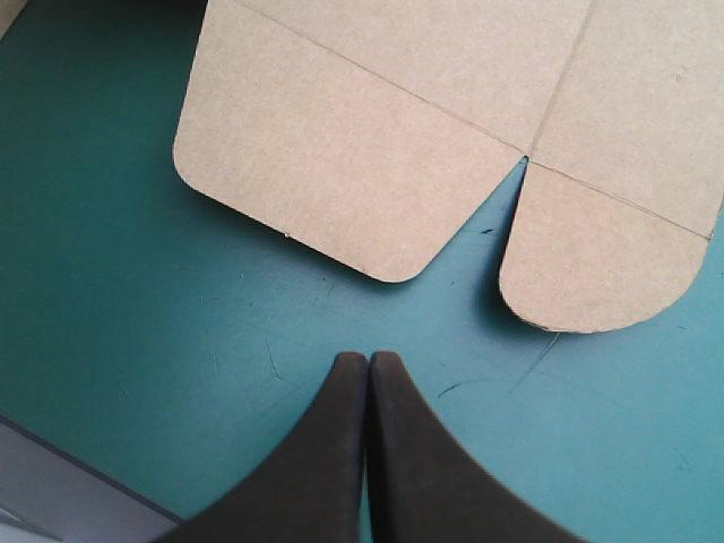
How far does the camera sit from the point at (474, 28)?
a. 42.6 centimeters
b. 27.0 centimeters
b.
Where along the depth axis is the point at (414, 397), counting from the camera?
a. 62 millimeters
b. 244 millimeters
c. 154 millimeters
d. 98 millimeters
d.
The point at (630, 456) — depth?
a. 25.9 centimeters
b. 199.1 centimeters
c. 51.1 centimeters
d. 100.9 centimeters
a.
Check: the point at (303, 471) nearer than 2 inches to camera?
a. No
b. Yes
a.
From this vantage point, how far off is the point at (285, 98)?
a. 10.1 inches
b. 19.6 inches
a.
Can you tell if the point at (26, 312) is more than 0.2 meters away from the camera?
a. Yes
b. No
a.
